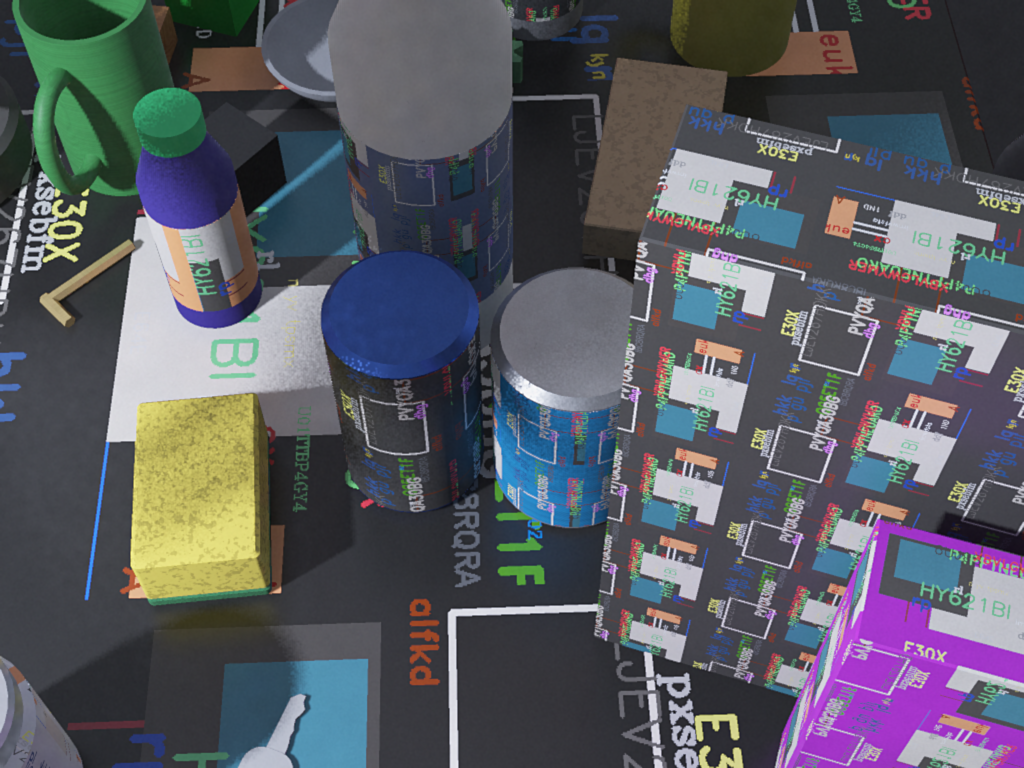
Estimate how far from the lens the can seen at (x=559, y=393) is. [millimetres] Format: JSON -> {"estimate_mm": 592}
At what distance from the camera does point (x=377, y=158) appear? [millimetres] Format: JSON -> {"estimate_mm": 615}
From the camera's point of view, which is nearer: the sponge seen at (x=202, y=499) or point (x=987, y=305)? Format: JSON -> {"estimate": "point (x=987, y=305)"}
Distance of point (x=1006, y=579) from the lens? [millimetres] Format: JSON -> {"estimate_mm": 449}
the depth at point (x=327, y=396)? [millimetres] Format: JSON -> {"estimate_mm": 722}
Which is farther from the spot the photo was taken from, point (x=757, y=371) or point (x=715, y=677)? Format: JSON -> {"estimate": "point (x=715, y=677)"}
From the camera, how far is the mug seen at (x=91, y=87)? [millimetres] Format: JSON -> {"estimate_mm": 725}
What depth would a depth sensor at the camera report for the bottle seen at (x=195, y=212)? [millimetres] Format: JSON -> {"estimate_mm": 670}
